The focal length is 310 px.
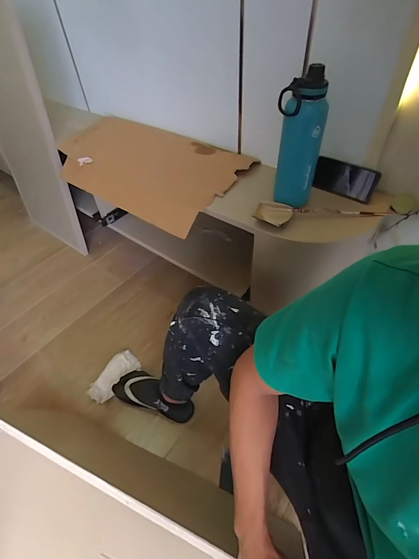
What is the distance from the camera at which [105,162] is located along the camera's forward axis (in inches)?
38.77

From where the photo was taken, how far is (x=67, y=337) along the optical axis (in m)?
1.11

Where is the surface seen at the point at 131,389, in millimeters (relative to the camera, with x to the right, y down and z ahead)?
(-234, 332, 923)

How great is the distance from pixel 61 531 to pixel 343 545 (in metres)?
0.51

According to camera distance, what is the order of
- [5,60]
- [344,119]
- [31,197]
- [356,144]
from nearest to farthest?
1. [344,119]
2. [356,144]
3. [5,60]
4. [31,197]

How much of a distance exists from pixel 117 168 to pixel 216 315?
0.66 meters

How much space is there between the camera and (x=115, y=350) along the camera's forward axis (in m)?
1.14

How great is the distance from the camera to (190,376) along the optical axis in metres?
0.71

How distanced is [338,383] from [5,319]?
1328 millimetres

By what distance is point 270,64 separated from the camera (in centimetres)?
89.4

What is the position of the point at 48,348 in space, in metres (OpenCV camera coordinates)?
(-0.568, 0.244, 1.078)

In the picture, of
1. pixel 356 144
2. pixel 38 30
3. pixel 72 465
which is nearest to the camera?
pixel 72 465

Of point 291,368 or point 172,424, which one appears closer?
point 291,368

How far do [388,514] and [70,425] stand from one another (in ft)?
2.54

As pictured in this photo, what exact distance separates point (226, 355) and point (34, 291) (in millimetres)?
1079

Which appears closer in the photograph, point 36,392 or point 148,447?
point 148,447

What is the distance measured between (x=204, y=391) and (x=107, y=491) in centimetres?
42.9

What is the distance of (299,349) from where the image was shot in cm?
32.8

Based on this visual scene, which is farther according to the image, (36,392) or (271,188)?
(36,392)

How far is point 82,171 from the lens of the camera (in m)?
0.96

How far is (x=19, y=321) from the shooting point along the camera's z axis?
116.3 centimetres

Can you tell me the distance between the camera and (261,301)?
2.719 ft

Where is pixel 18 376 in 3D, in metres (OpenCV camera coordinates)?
(-0.629, 0.318, 1.009)
